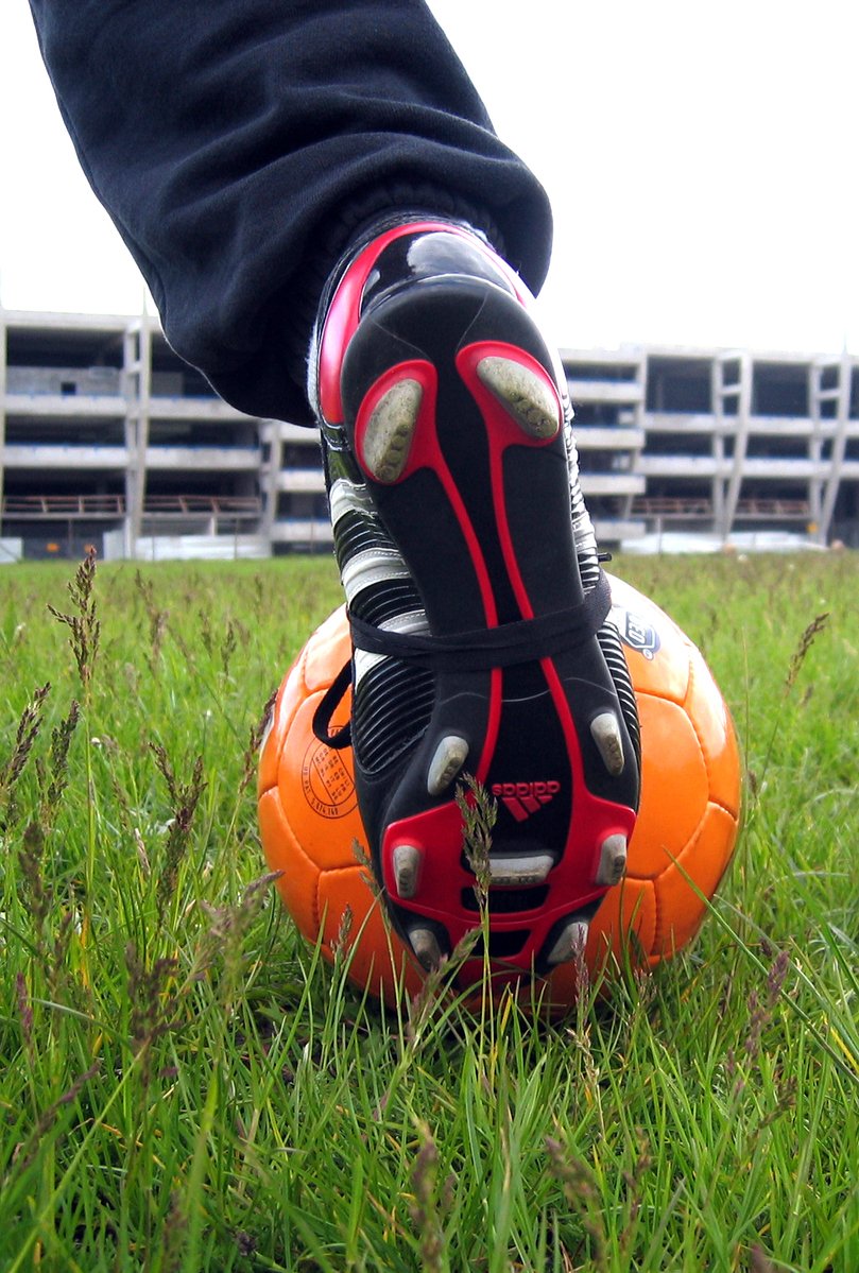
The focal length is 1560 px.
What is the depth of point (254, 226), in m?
0.693
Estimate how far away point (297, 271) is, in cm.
70.6
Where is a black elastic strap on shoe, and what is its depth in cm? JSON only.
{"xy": [468, 650], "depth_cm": 59.5}
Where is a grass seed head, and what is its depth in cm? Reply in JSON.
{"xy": [83, 619], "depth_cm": 61.8}
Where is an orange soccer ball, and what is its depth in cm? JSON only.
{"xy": [655, 842], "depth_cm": 67.3}
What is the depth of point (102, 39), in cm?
73.6
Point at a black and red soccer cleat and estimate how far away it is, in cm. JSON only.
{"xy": [468, 597], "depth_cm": 59.6}
